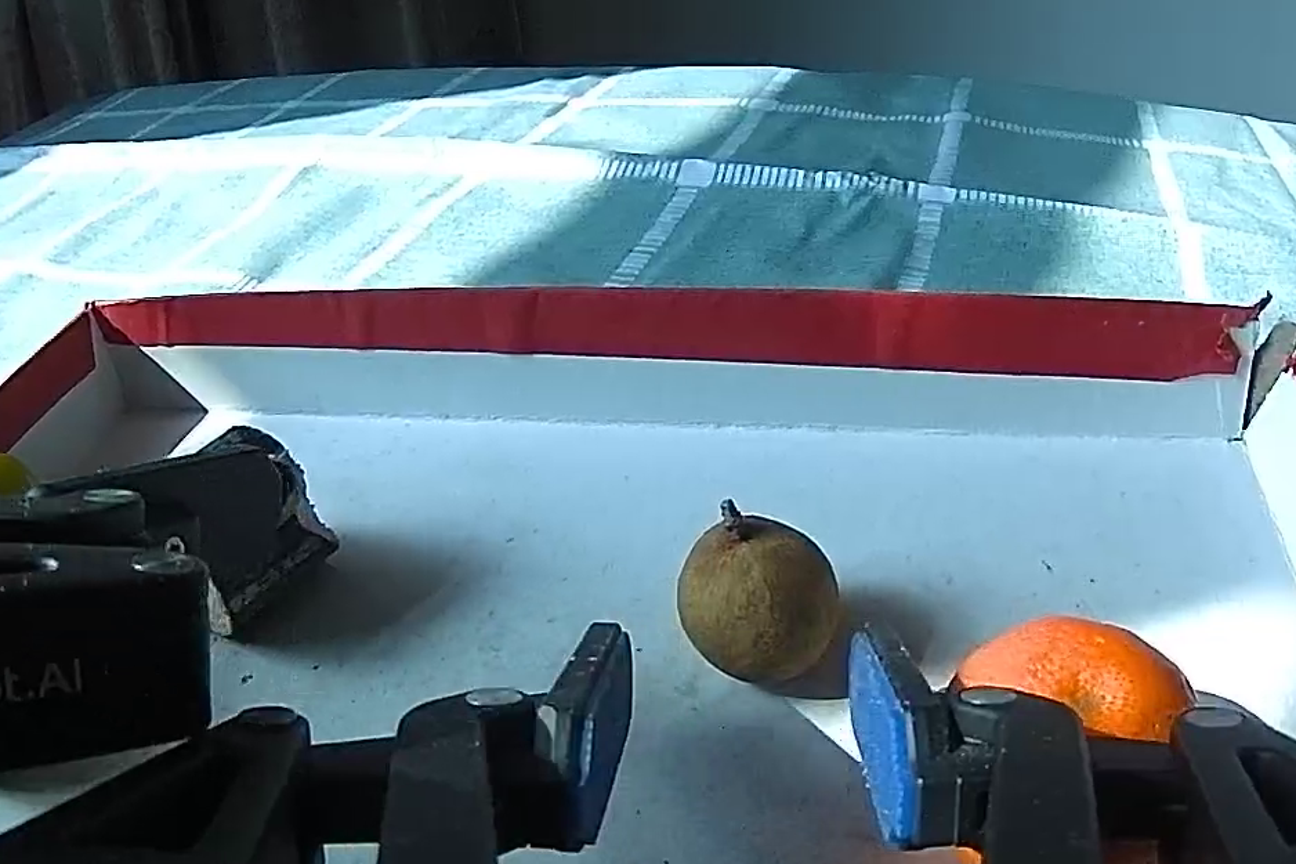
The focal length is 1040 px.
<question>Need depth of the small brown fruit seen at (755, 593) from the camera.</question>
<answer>Looking through the camera, the small brown fruit seen at (755, 593) is about 17.5 cm away.</answer>
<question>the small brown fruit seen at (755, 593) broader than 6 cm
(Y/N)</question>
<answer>N.</answer>
